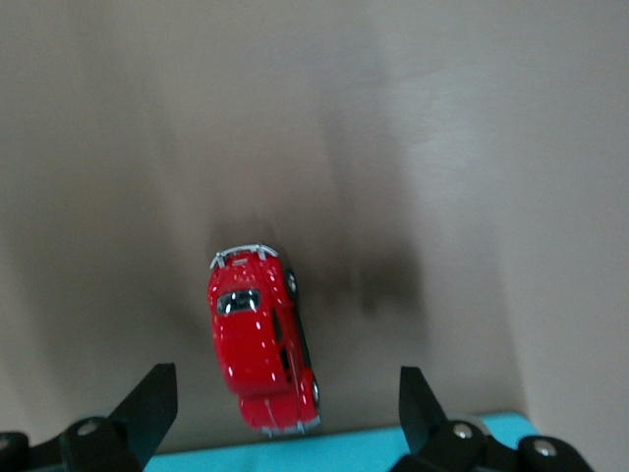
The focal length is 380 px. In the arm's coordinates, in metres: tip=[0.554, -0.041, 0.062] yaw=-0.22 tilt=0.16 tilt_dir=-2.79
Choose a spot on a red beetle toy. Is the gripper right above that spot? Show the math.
Red beetle toy: at (261, 339)
Going straight down, the gripper lands at: (305, 336)
Offset right in the picture ≈ -0.017 m
Offset up in the picture ≈ 0.008 m
Picture right, in the arm's axes = (cos(yaw), sin(yaw)) = (cos(-0.22), sin(-0.22)) = (0.976, -0.218)
Picture up, in the arm's axes = (-sin(yaw), cos(yaw)) = (0.218, 0.976)
Move = offset right × picture right + offset up × picture up = -0.017 × (0.976, -0.218) + 0.008 × (0.218, 0.976) = (-0.015, 0.012) m
Target = tip + move = (0.554, -0.041) + (-0.015, 0.012) = (0.539, -0.029) m
Distance to move = √((-0.015)² + 0.012²) = 0.019 m
Lined up (within 0.02 m)? 0.019 < 0.02, so yes
